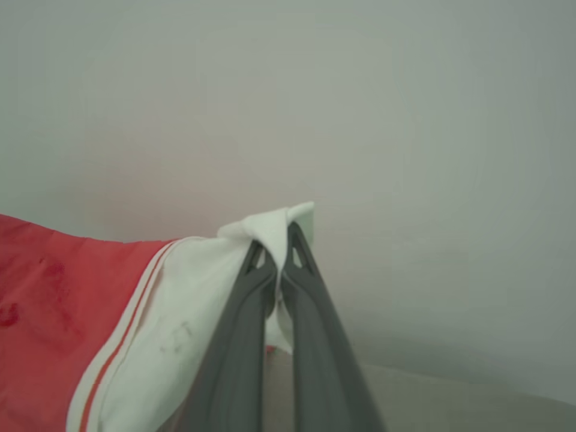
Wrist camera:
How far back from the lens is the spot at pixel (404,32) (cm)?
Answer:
28.6 centimetres
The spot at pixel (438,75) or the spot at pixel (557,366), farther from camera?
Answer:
the spot at pixel (557,366)
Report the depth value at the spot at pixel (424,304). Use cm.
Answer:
41.1 centimetres
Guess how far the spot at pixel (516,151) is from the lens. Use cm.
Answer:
30.8 centimetres
